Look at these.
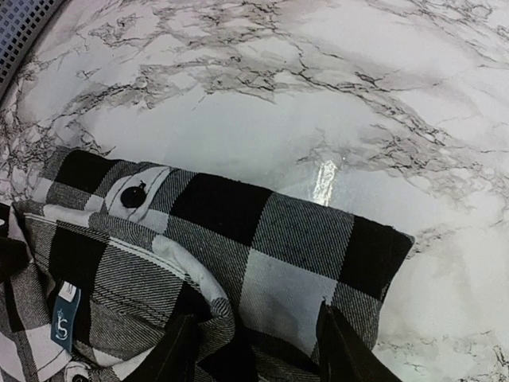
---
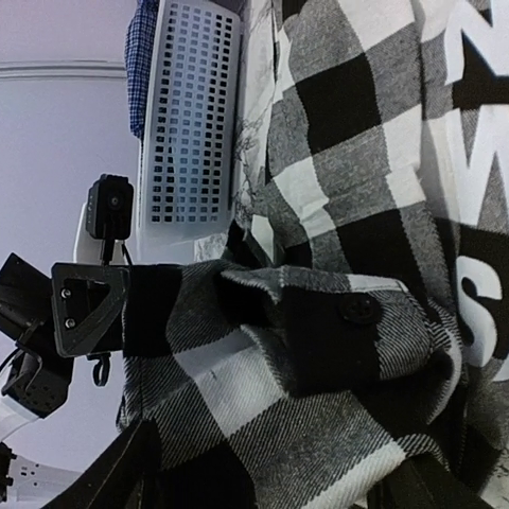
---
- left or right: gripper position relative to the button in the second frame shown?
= left
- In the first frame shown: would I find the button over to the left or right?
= left
